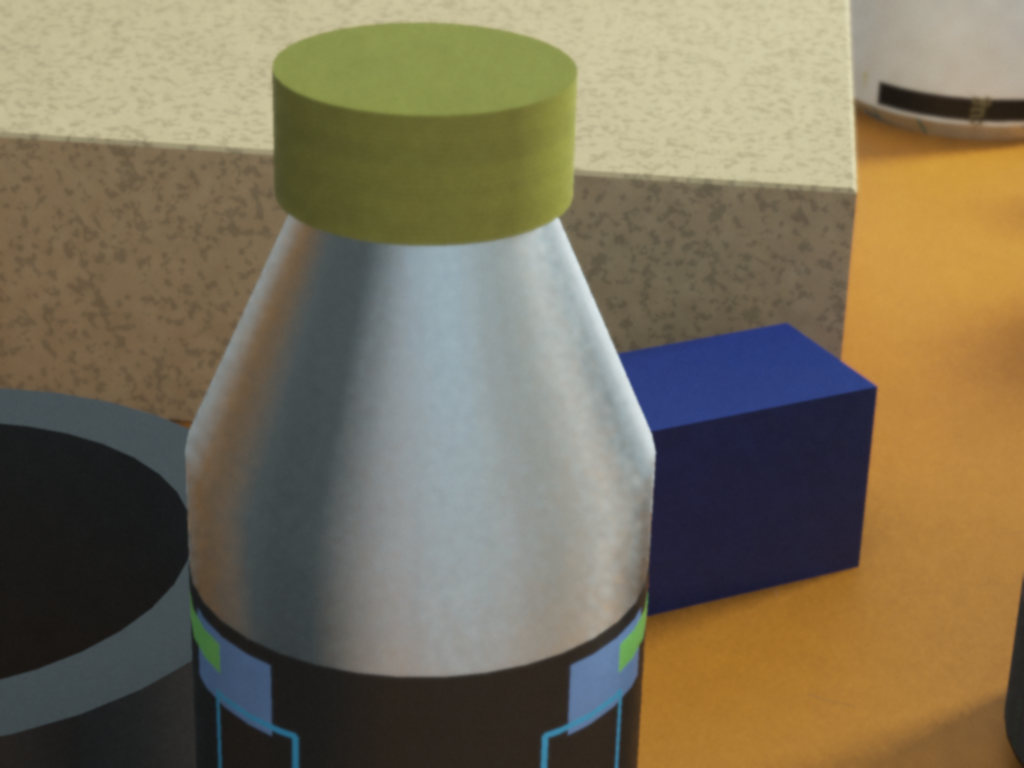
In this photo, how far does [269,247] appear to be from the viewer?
44.0 centimetres

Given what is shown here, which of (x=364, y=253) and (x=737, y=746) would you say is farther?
(x=737, y=746)

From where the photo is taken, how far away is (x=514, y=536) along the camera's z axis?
0.23 m

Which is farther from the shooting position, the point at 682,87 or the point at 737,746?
the point at 682,87

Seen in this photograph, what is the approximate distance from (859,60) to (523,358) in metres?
0.43

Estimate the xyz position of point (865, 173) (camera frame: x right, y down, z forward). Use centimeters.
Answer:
(9.2, -5.5, 60.0)

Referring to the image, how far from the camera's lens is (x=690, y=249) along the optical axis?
43.0 cm

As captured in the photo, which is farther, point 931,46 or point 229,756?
point 931,46

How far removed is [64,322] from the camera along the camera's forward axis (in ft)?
1.48

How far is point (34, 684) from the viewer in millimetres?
285

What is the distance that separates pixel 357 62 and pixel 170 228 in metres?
0.22

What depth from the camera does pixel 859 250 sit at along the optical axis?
55.1cm

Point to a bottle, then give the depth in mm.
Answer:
[420,434], 223 mm

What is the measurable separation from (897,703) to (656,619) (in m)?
0.04

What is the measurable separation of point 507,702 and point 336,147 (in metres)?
0.06

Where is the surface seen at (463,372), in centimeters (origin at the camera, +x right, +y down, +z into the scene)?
(-0.5, -0.1, 22.3)

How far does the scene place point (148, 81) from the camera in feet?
1.53

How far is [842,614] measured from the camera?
0.40 m
